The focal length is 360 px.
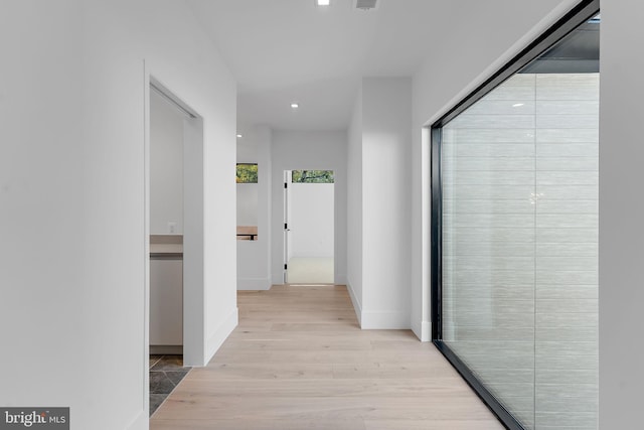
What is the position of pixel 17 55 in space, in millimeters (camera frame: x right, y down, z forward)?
(-973, -508, 1150)

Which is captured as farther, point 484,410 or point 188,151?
point 188,151

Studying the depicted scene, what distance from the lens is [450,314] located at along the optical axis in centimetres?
332

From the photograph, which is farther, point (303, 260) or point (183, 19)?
point (303, 260)

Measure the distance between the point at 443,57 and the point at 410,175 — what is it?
1.34 metres

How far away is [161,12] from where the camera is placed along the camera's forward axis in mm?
2154

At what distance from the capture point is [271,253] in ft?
21.3

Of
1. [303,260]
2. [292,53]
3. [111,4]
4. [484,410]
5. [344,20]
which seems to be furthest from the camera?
[303,260]

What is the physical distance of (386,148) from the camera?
13.3 ft

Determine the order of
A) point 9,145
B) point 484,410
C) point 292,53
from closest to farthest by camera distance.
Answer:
point 9,145 < point 484,410 < point 292,53

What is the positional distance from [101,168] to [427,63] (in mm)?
3020

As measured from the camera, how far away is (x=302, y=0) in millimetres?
2504

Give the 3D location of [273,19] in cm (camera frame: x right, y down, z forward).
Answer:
(-37, -149, 274)

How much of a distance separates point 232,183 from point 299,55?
1487 mm

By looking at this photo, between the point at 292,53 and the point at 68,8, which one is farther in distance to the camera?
the point at 292,53

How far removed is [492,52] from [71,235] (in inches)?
92.7

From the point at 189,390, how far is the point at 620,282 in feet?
8.61

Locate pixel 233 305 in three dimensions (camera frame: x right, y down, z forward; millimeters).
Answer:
(-991, 1019, 4047)

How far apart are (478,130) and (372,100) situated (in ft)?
5.21

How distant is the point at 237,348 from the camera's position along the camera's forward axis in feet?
11.2

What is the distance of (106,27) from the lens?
1613 mm

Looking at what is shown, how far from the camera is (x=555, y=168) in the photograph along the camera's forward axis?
1787 mm

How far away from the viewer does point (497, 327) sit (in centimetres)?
235
